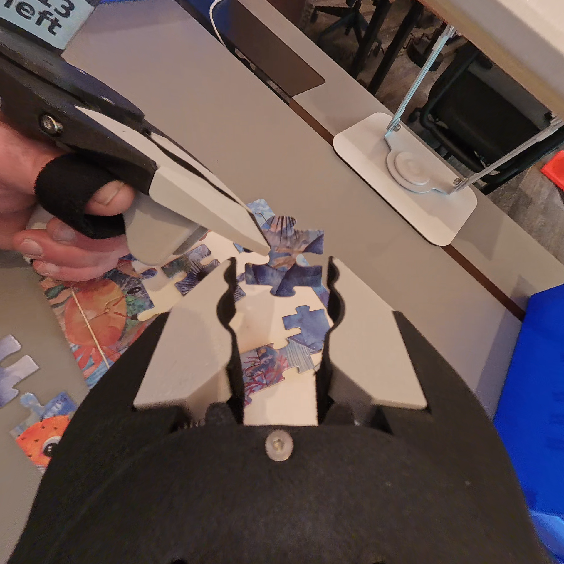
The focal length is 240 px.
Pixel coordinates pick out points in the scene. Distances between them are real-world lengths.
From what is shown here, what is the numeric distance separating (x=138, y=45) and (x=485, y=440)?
498 millimetres

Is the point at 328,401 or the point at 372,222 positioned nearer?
the point at 328,401

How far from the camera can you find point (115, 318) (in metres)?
0.195

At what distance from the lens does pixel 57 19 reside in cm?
12.0

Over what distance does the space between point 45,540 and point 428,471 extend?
0.228ft

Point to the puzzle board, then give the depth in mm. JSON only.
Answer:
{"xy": [265, 317], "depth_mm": 229}

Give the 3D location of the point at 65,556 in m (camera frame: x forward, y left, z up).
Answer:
(0.036, 0.033, -0.042)

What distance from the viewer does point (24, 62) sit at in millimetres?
95

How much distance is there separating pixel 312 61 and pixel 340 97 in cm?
8.9

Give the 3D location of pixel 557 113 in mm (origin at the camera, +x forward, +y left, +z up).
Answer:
(215, -251, 153)

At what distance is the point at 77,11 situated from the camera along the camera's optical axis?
12.2 cm

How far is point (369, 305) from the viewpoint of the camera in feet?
0.310

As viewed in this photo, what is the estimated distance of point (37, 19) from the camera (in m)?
0.116

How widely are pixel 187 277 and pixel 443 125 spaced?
141.6 centimetres

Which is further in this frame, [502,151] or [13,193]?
[502,151]

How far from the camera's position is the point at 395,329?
0.084 meters

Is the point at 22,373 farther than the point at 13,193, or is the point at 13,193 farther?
the point at 22,373

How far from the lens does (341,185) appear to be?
32.2 cm
